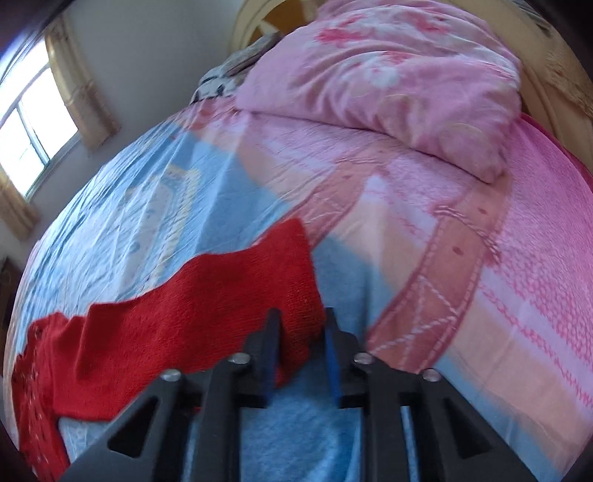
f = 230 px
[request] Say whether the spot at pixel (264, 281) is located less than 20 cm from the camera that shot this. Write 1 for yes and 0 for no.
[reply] 1
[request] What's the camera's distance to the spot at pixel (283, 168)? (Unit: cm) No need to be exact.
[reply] About 23 cm.
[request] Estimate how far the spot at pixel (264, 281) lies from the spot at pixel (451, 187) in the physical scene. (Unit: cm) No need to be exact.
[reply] It's about 17 cm.
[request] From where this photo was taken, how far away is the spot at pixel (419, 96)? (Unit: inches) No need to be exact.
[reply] 6 in or so.
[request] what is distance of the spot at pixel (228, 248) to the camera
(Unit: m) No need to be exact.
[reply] The depth is 0.18 m.
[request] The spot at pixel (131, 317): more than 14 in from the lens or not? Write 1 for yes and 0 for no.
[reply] 0
